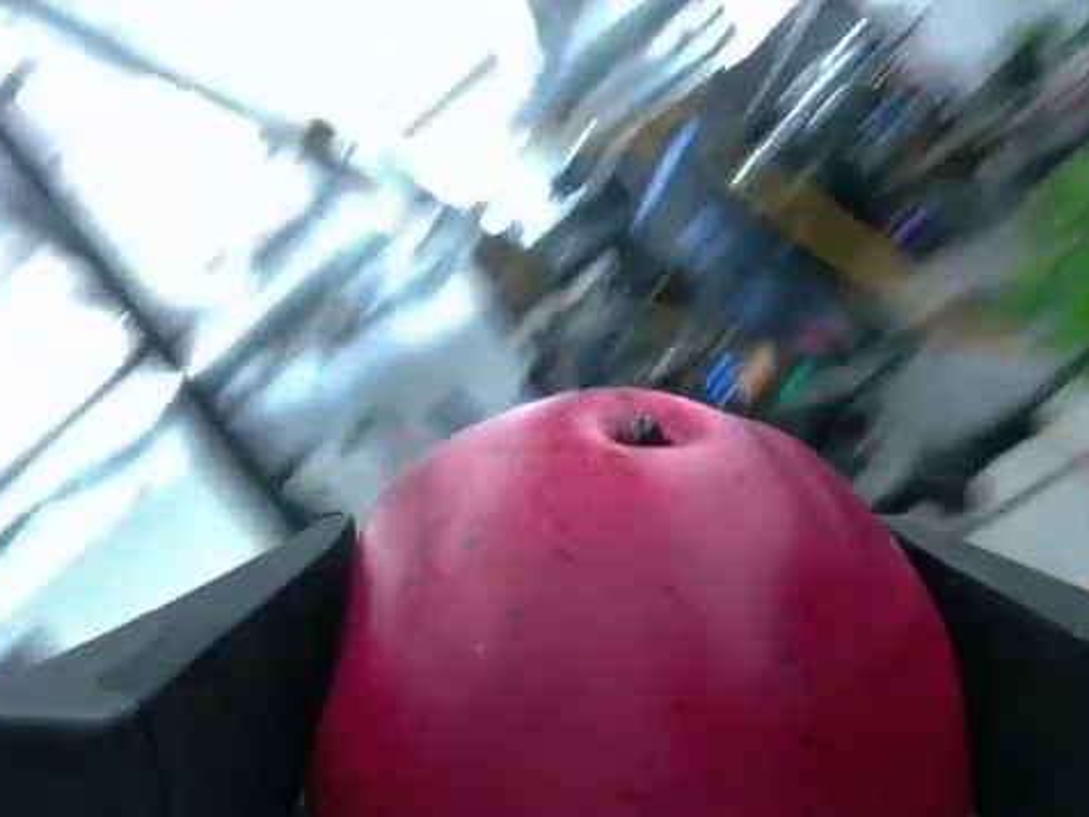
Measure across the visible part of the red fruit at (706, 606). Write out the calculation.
Physical size ≈ 6.8 cm
Edges: (351, 606), (932, 606)
Size in the image = 932 - 351 = 581 px
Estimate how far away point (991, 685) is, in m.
0.082
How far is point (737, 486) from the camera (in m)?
0.085
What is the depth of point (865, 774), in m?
0.073
